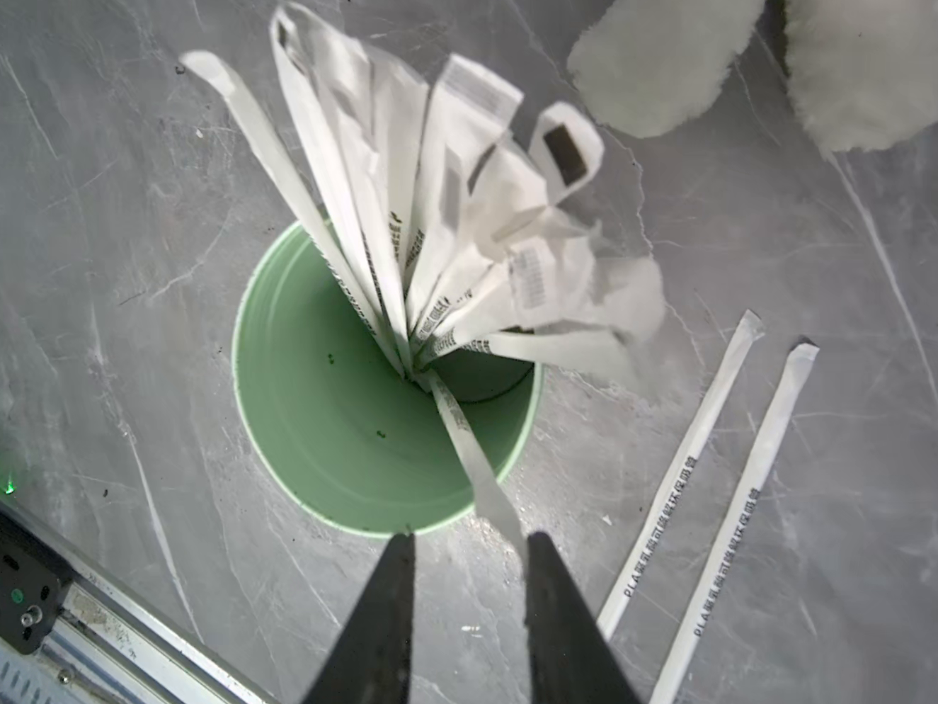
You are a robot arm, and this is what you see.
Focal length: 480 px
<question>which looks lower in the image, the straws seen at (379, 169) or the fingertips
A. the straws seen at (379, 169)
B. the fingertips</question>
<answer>B</answer>
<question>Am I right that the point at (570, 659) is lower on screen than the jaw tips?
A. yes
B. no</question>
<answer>A</answer>
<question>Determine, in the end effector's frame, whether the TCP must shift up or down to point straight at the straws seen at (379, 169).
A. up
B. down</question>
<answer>A</answer>
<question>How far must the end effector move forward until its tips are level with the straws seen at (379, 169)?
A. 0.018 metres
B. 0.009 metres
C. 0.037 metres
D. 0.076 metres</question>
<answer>C</answer>
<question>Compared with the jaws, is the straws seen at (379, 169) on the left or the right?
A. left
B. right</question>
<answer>A</answer>
